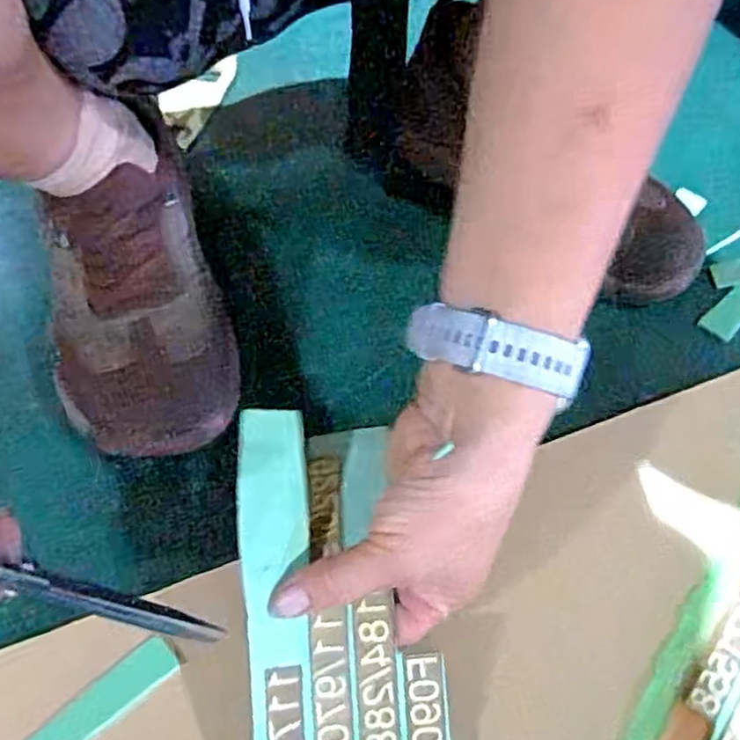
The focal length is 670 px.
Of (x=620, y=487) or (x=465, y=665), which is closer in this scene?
(x=465, y=665)

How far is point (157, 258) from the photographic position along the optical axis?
40.2 centimetres

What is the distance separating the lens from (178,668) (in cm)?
30.7

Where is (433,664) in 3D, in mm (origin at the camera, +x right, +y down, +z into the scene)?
(26, 123, 270)

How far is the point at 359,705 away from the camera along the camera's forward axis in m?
0.265

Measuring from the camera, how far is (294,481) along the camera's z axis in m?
0.291

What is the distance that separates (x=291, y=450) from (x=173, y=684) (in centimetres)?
12.3

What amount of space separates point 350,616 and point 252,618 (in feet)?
0.131

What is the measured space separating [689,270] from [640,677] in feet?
0.841

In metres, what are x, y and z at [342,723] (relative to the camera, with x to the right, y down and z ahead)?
(-0.011, 0.144, 0.263)

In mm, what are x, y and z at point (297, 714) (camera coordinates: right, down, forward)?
(-29, 139, 262)

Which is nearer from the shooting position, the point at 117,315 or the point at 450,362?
the point at 450,362

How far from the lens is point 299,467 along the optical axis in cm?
29.5

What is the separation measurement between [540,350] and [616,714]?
172 millimetres

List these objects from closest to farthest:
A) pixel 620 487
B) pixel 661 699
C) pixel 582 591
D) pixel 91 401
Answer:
pixel 661 699 → pixel 582 591 → pixel 620 487 → pixel 91 401

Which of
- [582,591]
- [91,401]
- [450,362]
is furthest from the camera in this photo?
[91,401]

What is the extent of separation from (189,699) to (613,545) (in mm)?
216

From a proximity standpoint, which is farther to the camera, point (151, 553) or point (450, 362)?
point (151, 553)

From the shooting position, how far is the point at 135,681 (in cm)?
30.8

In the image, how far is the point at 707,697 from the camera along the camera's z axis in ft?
0.921

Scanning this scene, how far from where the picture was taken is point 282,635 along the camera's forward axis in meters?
0.270

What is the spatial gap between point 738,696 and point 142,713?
0.269 metres

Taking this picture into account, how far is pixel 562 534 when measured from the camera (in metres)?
0.331
